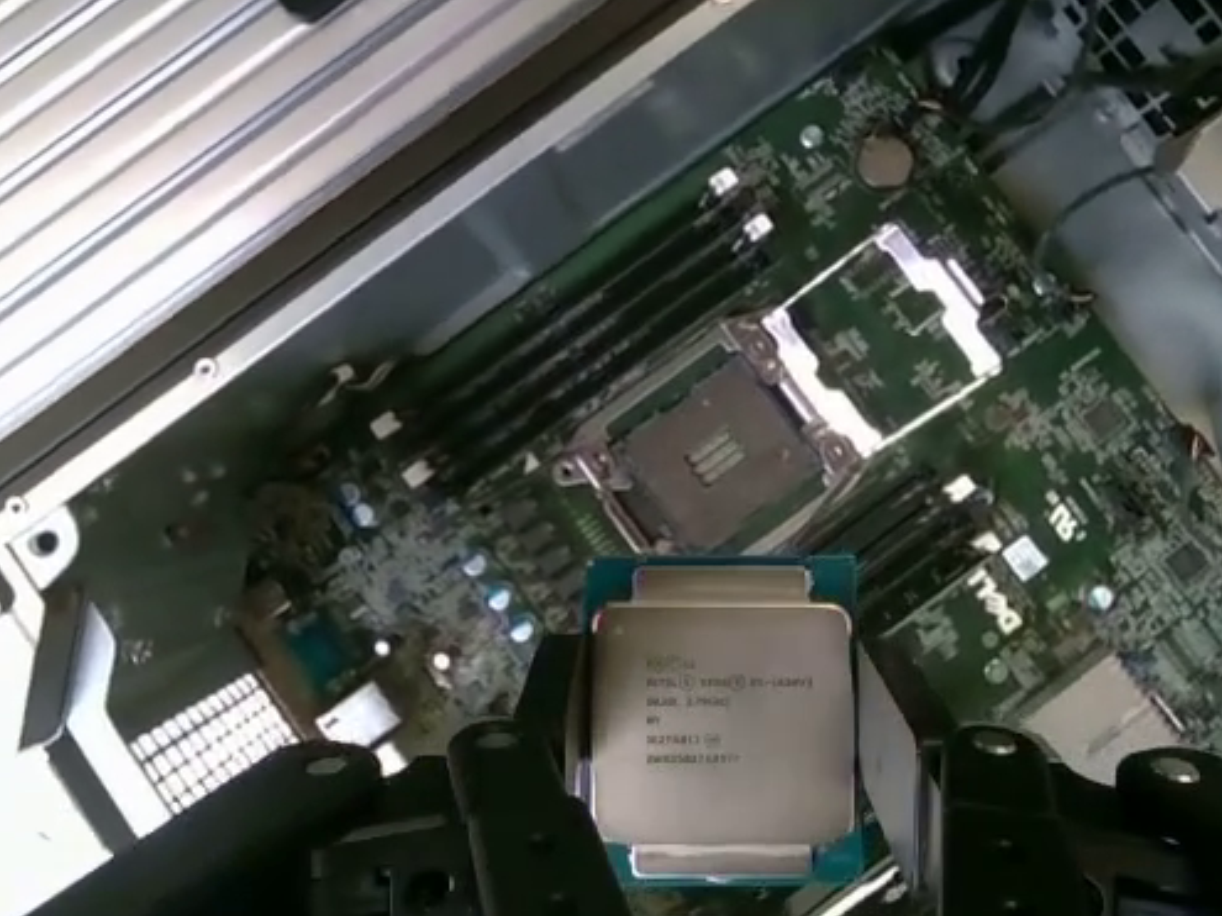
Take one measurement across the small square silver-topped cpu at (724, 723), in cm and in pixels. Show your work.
True size: about 3.8 cm
Edges: (724, 603), (724, 845)
Size in the image = 845 - 603 = 242 px
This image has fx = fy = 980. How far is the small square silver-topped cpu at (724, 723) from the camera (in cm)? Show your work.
Distance = focal length * true size / size in the image = 980 * 3.8 / 242 = 15.4 cm
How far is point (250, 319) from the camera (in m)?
0.208
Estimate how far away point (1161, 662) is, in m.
0.347
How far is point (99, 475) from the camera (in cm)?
21.1
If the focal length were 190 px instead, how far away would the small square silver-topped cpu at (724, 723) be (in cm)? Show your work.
Distance = focal length * true size / size in the image = 190 * 3.8 / 242 = 3.0 cm
